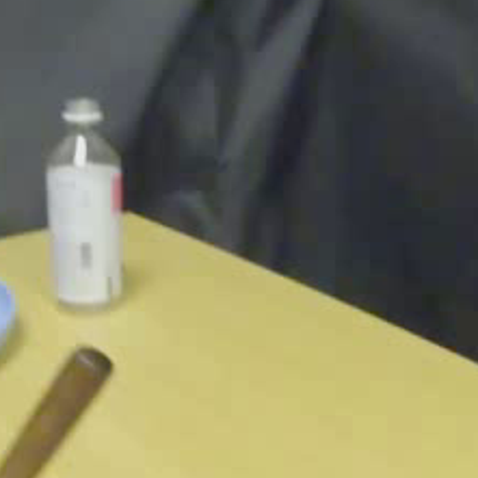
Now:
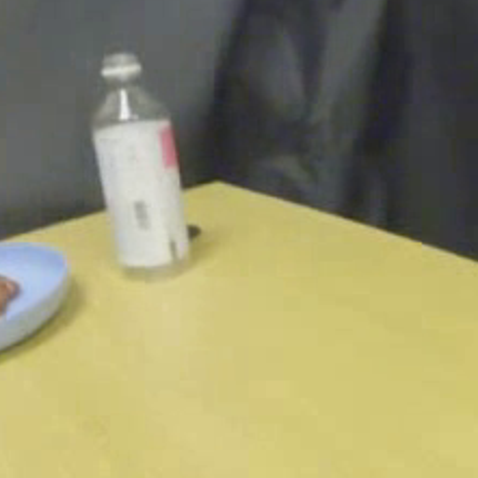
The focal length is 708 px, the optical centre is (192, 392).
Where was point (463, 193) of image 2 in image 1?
[346, 235]
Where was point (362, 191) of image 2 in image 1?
[257, 232]
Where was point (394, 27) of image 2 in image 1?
[305, 72]
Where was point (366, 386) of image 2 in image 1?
[294, 433]
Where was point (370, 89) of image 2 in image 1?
[273, 131]
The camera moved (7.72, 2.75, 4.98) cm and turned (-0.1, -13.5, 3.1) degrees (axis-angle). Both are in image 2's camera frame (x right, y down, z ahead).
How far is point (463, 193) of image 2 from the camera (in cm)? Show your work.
In image 1: (346, 235)
Lens distortion: too large to triangulate
Depth: about 96.0 cm
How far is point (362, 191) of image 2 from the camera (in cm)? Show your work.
In image 1: (257, 232)
Lens distortion: too large to triangulate
Depth: about 99.6 cm
